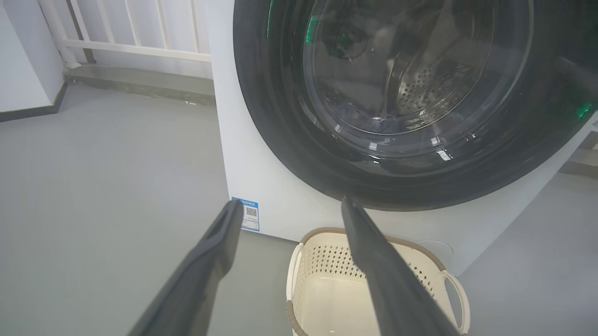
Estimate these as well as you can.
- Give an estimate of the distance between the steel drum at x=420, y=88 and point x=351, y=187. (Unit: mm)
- About 211 mm, straight-line.
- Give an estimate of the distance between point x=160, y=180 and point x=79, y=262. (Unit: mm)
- About 307 mm, straight-line.
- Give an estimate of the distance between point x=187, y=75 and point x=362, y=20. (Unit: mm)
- About 1245 mm, straight-line.
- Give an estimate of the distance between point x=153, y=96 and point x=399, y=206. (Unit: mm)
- About 1333 mm, straight-line.
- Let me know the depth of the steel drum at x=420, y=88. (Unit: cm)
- Estimated at 37.5 cm.
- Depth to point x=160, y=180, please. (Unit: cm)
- Approximately 72.6 cm.
